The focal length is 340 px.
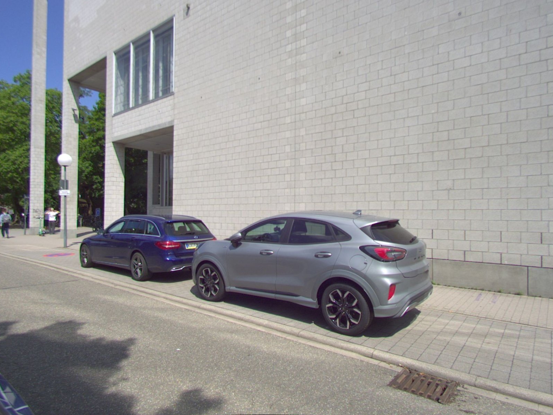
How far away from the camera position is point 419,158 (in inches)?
294

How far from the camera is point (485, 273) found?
21.9ft

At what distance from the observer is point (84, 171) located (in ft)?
110

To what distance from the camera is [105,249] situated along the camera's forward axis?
867 centimetres

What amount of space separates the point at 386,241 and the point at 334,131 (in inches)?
199

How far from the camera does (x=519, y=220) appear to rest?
6.38 metres

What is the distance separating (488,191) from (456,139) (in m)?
1.17

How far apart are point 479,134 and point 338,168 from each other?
3070 mm

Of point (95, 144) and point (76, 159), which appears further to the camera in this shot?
point (95, 144)

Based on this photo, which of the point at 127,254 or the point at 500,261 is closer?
the point at 500,261

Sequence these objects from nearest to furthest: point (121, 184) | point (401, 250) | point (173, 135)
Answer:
point (401, 250) → point (173, 135) → point (121, 184)

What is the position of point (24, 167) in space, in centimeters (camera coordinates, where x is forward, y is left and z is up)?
(2723, 2038, 315)

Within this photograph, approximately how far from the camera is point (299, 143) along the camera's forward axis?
9.44 m

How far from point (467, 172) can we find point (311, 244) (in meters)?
4.09

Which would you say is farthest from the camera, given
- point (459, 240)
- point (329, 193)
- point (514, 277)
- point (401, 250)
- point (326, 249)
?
point (329, 193)

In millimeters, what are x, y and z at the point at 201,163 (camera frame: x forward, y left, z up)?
(11914, 2614, 1472)

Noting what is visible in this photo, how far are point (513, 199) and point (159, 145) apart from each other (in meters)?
14.3

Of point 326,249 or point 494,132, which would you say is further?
point 494,132

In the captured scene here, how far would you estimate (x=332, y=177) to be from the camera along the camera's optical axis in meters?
8.78

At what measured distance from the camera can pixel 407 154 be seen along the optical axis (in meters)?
7.65

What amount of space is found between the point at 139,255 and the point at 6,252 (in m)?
10.1

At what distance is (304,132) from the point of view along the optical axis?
9321 millimetres

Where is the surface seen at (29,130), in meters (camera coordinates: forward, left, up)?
(28.29, 20.66, 6.22)
